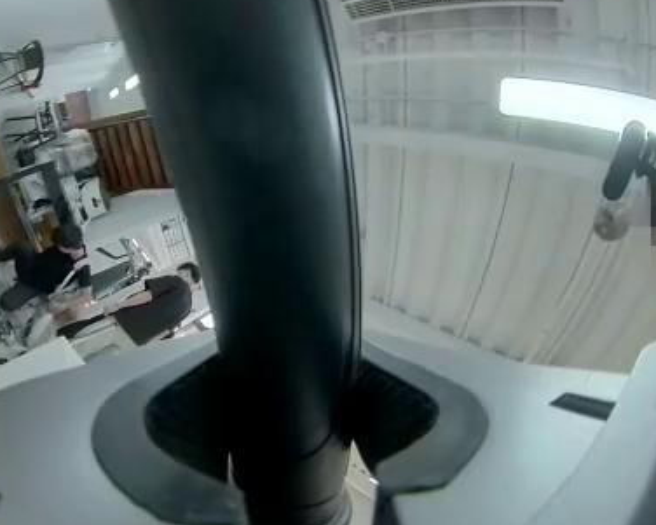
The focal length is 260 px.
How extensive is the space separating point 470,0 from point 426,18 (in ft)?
1.054

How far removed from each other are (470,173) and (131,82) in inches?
235.40

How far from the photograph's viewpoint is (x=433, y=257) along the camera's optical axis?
2.073 meters

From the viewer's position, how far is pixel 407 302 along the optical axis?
8.185 ft

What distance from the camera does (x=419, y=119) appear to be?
60.83 inches

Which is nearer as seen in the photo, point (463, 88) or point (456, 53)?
point (456, 53)

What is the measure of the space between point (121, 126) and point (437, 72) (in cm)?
462.0

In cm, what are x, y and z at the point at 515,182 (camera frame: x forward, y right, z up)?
(141.7, 114.9, 42.5)

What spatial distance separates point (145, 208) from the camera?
11.198ft

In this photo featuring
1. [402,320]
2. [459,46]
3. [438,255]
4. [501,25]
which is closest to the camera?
[501,25]

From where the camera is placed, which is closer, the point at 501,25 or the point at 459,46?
the point at 501,25

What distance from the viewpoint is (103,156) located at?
3444 mm

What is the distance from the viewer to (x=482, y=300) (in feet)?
6.503

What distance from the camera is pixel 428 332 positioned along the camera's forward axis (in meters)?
2.405

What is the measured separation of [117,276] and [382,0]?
4.472 meters

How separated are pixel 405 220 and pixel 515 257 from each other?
826 mm

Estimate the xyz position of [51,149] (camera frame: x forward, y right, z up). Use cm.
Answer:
(213.3, -366.6, 132.1)

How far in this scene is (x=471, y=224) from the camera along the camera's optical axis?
1.739 metres

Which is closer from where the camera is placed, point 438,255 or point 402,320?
point 438,255

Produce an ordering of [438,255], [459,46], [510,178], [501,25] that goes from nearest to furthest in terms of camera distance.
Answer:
1. [501,25]
2. [459,46]
3. [510,178]
4. [438,255]

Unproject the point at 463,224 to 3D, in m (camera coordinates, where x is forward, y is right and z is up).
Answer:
(1.778, 0.947, 0.236)

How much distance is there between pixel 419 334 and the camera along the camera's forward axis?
240.8 cm

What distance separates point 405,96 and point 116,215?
4135 mm
